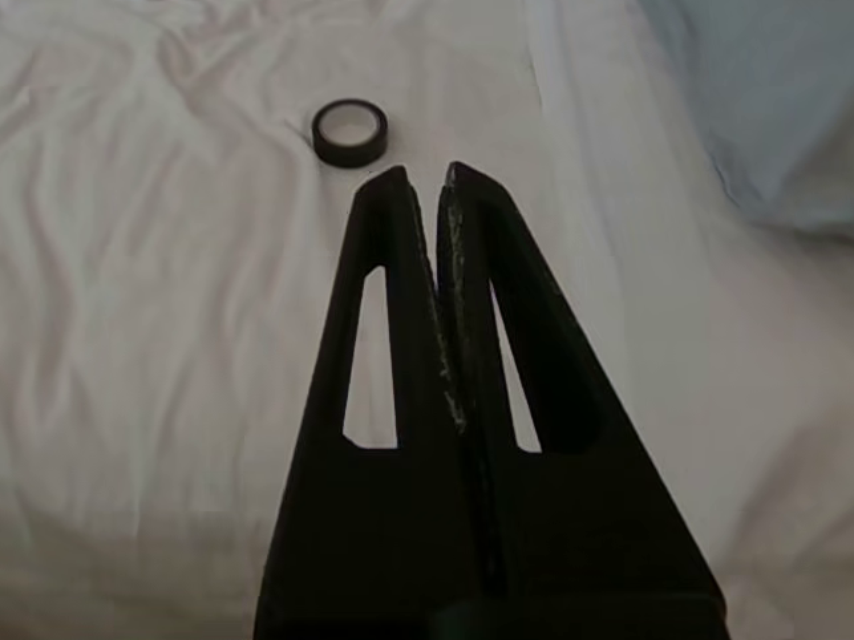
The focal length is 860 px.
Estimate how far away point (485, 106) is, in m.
0.666
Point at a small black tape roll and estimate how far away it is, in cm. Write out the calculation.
Location: (353, 153)
Endpoints: (312, 134), (388, 134)
Size in the image = 388 - 312 = 76 px
Physical size ≈ 5.5 cm
Depth = focal length × physical size / size in the image = 860 × 5.5 / 76 = 62.2 cm
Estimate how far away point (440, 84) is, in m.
0.683
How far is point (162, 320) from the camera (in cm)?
49.8
